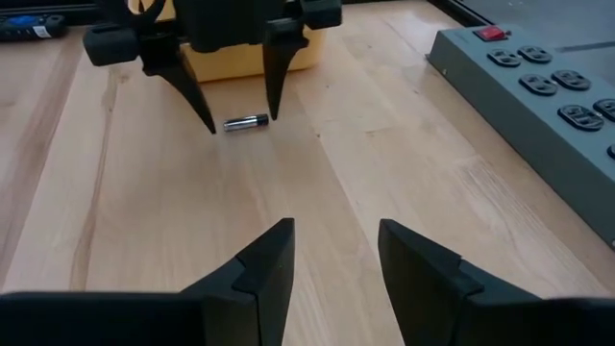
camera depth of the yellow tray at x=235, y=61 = 327 millimetres
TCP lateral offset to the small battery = left 64 millimetres
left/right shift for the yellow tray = left 89 millimetres
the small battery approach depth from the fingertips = 203 millimetres
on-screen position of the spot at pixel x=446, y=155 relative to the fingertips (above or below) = above
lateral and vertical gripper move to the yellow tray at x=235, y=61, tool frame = left 89 millimetres, up 52 millimetres
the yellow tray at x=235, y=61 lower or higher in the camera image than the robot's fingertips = higher
